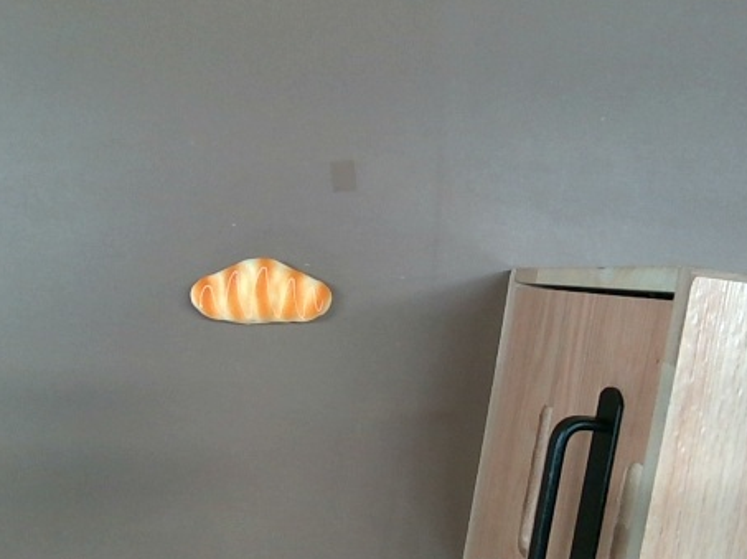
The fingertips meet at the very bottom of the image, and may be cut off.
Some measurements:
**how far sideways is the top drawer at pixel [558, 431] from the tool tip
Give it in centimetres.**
Right by 15.5 cm.

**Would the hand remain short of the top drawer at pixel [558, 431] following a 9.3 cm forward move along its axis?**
Yes.

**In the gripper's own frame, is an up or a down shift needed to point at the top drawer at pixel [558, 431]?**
Down.

